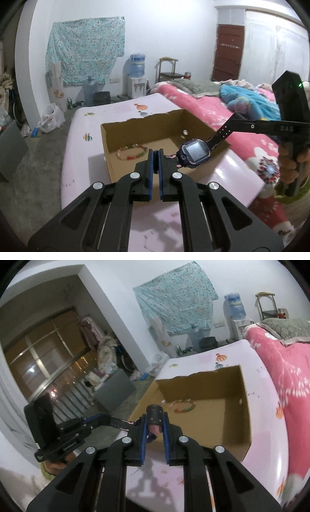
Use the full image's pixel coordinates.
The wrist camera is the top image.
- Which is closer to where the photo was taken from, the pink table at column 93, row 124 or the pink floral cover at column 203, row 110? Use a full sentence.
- Of the pink table at column 93, row 124 and the pink floral cover at column 203, row 110, the shallower in depth is the pink table.
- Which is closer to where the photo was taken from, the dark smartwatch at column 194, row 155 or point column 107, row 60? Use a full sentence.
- Of the dark smartwatch at column 194, row 155 and point column 107, row 60, the shallower in depth is the dark smartwatch at column 194, row 155.
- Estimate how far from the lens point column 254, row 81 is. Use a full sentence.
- The distance from the camera to point column 254, row 81 is 1801 mm.
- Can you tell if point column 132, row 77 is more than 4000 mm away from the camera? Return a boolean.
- False
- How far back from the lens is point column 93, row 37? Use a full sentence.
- Along the camera's viewing axis, point column 93, row 37 is 1284 mm out.
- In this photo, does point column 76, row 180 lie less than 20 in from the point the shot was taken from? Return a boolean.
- True
